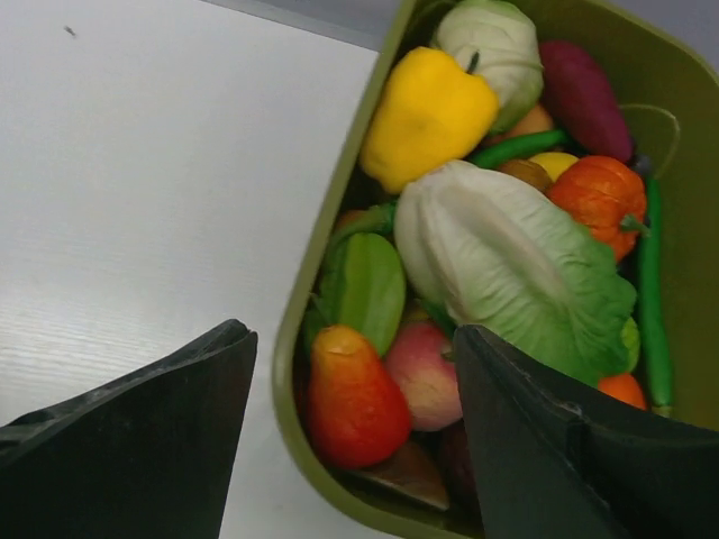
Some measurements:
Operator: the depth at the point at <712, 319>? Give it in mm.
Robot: 320
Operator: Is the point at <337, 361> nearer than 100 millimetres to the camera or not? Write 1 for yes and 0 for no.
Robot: 0
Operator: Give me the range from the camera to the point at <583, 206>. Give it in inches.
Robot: 12.4
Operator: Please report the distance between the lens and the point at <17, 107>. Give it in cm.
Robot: 38.7
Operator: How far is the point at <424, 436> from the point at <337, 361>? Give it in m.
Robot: 0.099
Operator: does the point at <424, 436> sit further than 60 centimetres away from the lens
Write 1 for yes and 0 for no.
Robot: 0
